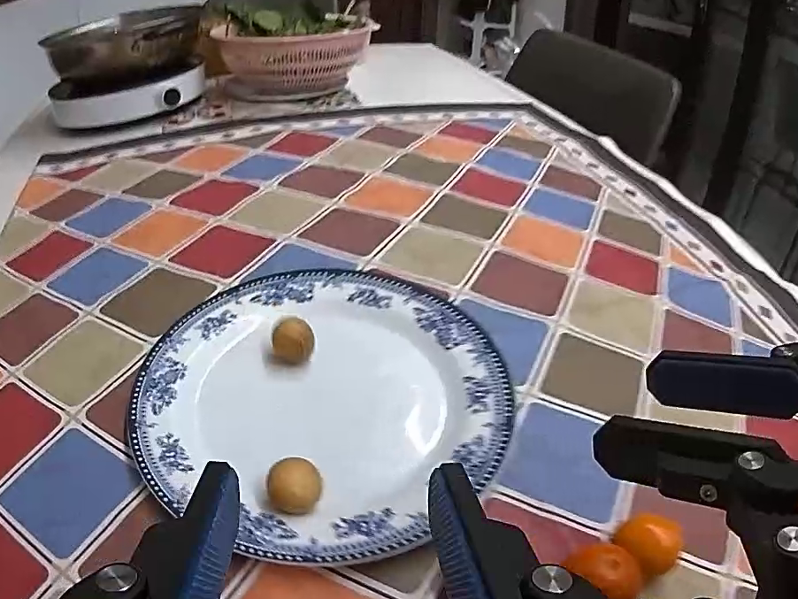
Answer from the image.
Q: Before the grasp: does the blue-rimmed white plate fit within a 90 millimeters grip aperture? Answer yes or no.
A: No
